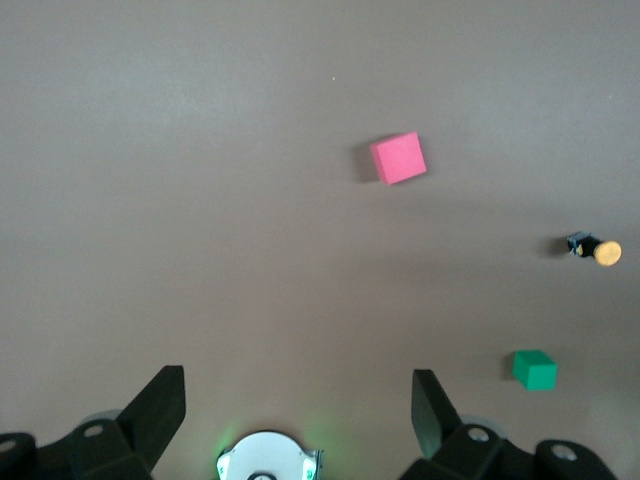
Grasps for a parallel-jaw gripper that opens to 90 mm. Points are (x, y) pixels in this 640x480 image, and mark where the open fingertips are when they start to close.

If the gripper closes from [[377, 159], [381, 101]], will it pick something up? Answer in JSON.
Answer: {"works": false, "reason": "finger_hits_object"}

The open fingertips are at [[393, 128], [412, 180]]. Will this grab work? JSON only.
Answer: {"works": true}

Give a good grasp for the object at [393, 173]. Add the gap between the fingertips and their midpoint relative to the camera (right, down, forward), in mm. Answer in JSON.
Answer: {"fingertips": [[393, 185], [399, 129]], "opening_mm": 83, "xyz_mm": [111, -130, 585]}

